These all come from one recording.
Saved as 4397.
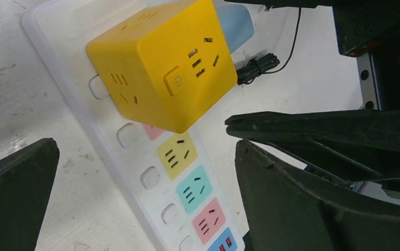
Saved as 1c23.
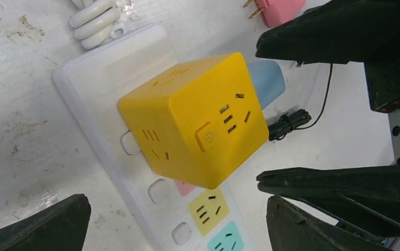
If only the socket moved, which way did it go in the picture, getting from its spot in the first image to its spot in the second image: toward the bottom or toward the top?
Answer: toward the bottom
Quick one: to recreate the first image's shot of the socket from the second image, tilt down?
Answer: yes
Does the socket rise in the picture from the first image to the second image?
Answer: no
